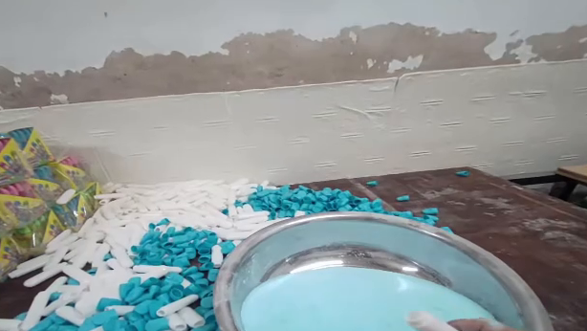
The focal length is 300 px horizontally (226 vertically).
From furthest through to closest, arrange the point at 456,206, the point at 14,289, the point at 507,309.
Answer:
the point at 456,206 > the point at 14,289 > the point at 507,309

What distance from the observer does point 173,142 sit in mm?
882

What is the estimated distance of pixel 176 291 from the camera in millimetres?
429

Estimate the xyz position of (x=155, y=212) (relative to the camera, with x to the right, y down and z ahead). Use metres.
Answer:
(-0.363, 0.161, 0.740)

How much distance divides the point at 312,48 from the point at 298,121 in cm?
23.7

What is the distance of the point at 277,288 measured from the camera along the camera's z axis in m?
0.405

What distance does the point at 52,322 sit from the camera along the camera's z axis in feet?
1.231

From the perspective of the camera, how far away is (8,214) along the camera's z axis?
1.774ft

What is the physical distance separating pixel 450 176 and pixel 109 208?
3.528 feet

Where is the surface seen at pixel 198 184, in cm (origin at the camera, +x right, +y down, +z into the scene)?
(-30.0, 7.8, 91.7)

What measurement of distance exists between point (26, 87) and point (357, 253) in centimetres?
93.0

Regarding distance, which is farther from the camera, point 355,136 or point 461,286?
point 355,136

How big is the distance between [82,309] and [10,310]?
226mm

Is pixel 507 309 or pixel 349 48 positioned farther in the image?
pixel 349 48

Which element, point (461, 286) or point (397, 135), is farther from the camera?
point (397, 135)

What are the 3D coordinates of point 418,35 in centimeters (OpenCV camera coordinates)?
(30.6, -42.0, 90.5)

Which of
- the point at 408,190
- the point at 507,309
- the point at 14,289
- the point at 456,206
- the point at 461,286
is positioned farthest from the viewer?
the point at 408,190

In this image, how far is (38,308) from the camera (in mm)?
415

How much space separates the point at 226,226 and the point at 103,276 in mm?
289

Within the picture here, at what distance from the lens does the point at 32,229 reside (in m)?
0.596

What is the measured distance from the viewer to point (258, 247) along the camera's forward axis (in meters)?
0.442

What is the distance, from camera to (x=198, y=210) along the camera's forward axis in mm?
747

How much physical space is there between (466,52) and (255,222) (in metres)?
0.834
